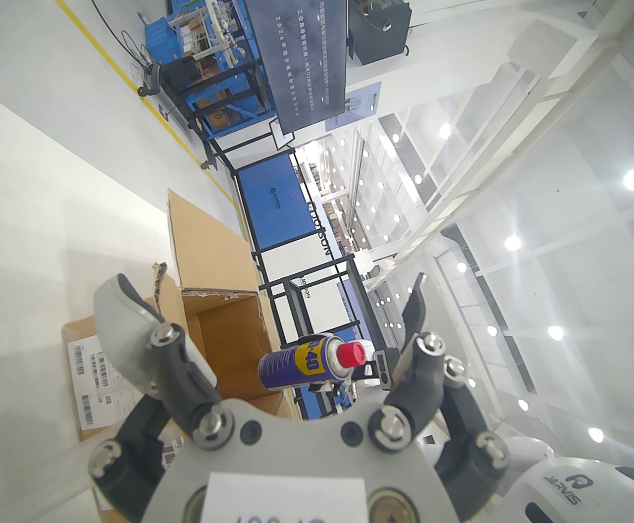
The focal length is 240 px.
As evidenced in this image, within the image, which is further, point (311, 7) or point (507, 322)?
point (507, 322)

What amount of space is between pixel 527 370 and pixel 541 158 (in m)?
4.099

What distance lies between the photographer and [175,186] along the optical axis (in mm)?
1999

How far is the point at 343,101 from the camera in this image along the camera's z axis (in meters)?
2.716

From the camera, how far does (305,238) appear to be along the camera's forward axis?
3.518 meters

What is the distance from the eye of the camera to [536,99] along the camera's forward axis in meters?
3.668

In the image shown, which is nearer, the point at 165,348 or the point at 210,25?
the point at 165,348

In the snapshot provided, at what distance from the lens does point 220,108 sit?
8.544 feet

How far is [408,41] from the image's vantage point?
3138 mm

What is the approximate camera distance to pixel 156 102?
2.110m

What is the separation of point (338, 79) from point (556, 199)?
4.587 metres

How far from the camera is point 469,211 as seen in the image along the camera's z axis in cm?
484.1

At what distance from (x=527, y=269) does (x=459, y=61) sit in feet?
12.210

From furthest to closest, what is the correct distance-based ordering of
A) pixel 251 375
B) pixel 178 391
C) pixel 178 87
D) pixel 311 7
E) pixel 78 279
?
1. pixel 178 87
2. pixel 311 7
3. pixel 251 375
4. pixel 78 279
5. pixel 178 391

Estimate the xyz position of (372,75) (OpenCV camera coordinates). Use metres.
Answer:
(0.953, -2.623, 3.145)

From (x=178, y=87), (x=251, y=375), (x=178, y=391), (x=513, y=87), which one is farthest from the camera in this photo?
(x=513, y=87)

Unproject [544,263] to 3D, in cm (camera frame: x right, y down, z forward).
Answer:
(438.0, -3.7, 404.1)

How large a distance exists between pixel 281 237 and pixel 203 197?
1.324 meters

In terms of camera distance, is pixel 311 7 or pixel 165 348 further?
pixel 311 7

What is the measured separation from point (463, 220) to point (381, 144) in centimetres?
235.4

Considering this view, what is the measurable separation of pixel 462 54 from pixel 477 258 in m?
3.522

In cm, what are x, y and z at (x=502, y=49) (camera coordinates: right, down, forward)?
(304.0, -328.9, 320.8)

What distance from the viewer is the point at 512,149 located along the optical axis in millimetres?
4236
